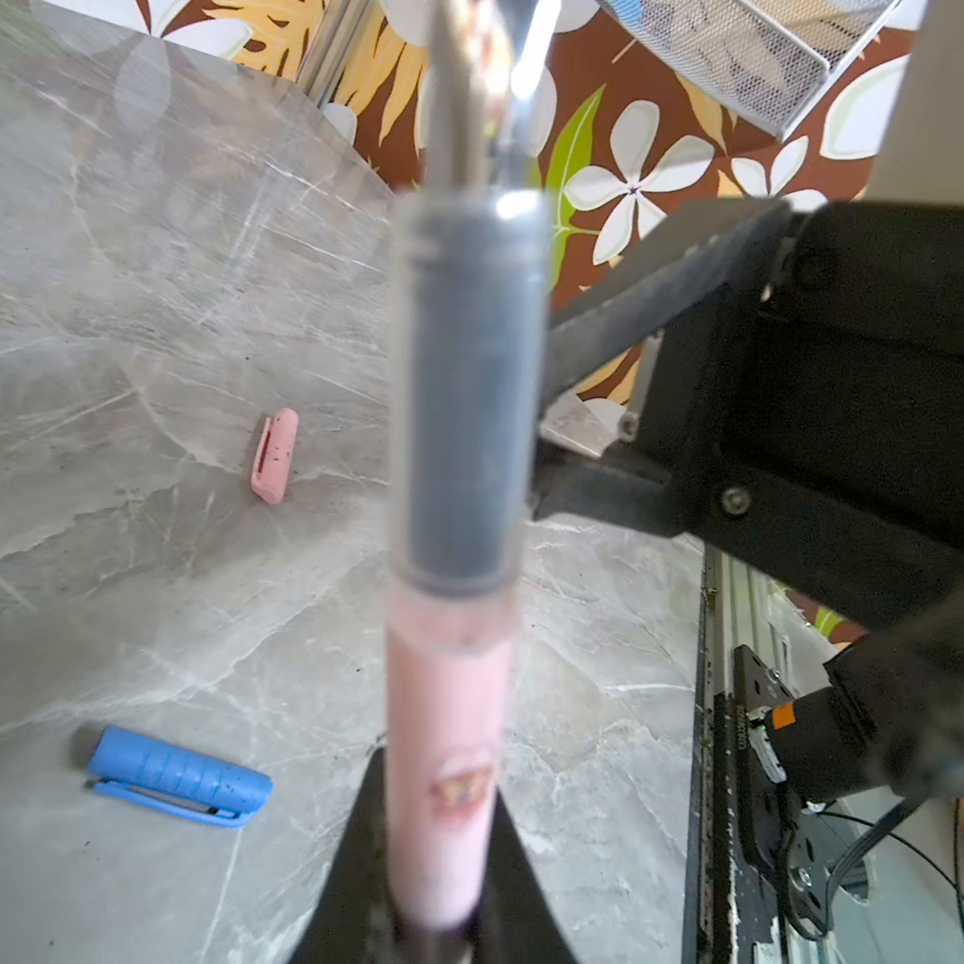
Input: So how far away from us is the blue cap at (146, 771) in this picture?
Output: 0.169 metres
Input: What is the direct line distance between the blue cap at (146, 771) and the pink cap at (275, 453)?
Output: 0.148 metres
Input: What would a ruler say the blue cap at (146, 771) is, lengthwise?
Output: 0.055 metres
